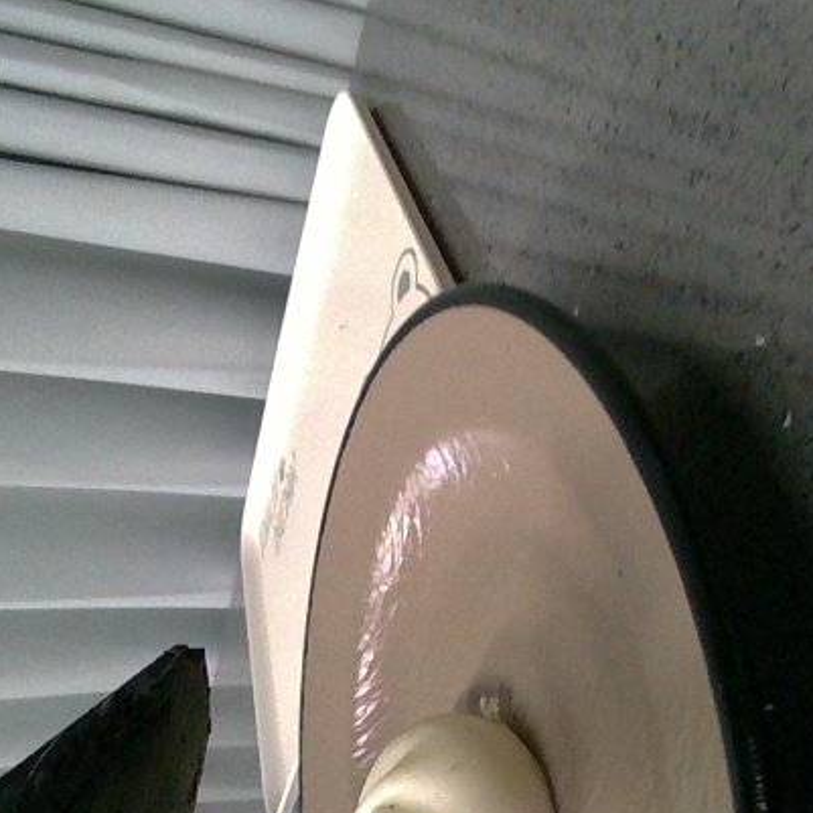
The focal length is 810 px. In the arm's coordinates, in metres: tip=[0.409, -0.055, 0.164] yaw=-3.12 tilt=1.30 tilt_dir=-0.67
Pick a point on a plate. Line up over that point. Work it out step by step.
Plate: at (503, 566)
Where the gripper would land: (677, 668)
Offset right in the image ~ -0.096 m
Offset up in the image ~ 0.017 m
Image right, in the arm's axes = (cos(yaw), sin(yaw)) = (cos(-3.12), sin(-3.12)) = (-1.000, -0.022)
Image up, in the arm's axes = (-sin(yaw), cos(yaw)) = (0.022, -1.000)
Move = offset right * image right + offset up * image up = -0.096 * (-1.000, -0.022) + 0.017 * (0.022, -1.000) = (0.096, -0.015) m
Goal = tip + move = (0.409, -0.055) + (0.096, -0.015) = (0.505, -0.070) m
Length of the move = sqrt(0.096**2 + (-0.015)**2) = 0.097 m
Lined up already (within 0.02 m)? 0.097 >= 0.02, so no
